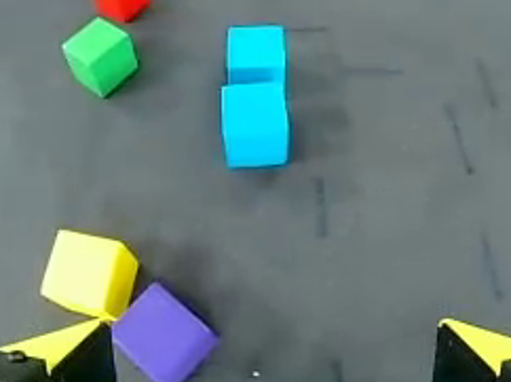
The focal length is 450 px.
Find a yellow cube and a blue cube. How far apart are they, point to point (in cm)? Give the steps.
Yellow cube: pixel (91, 271), depth ≈ 16.4 cm
Blue cube: pixel (256, 123), depth ≈ 20.3 cm
Gap in the image plane ≈ 8.9 cm
Depth gap = 20.3 − 16.4 = 3.9 cm
Distance = √(gap in the image plane² + depth gap²) = √(8.9² + 3.9²) = 9.7 cm
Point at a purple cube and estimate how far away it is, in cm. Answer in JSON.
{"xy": [157, 332], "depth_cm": 15.4}
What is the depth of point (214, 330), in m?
0.18
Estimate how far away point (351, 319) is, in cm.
19.0
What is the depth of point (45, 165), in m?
0.22
